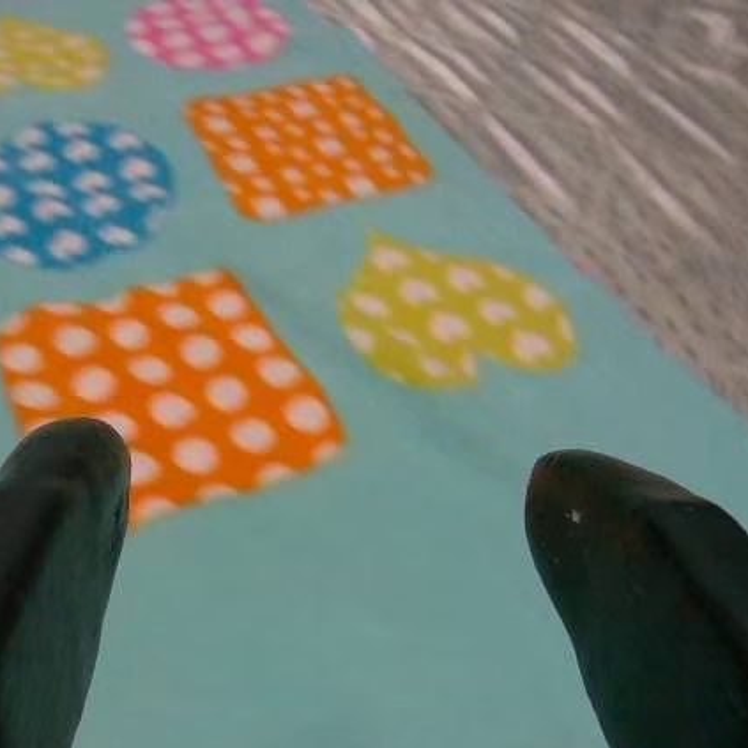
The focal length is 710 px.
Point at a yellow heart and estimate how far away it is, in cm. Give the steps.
Location: (423, 310)
Edge pixels: (342, 295), (573, 355)
Size in pixels = sqrt((573 - 342)**2 + (355 - 295)**2) = 239 px
Actual size ~ 12.3 cm
Depth = focal length * actual size / size in pixels = 710 * 12.3 / 239 = 36.5 cm
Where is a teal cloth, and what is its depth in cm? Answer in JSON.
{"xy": [336, 667], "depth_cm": 25.5}
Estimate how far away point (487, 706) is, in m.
0.249
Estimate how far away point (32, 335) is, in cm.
34.7
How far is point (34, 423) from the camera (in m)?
0.313
